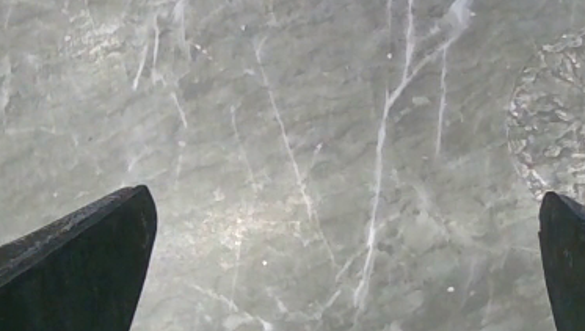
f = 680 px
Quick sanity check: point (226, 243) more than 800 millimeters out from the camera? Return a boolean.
False
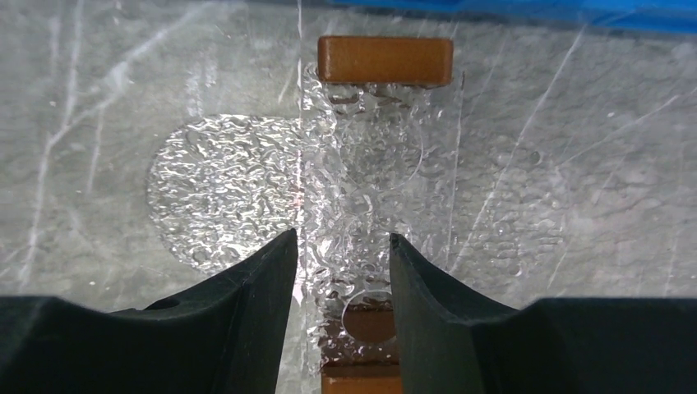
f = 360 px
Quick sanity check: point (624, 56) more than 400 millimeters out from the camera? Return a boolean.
False
